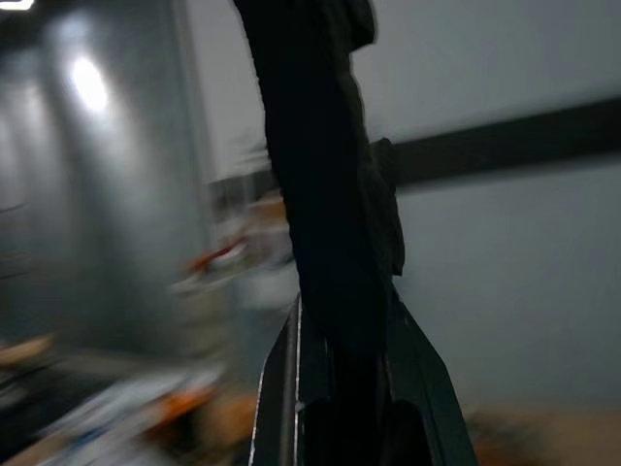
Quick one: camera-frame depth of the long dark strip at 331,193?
0.069 m.

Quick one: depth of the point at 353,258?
0.070 m.

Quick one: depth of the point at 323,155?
0.069 m.

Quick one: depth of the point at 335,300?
0.071 m.

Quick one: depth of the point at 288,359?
0.070 m.

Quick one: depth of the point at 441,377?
0.069 m.

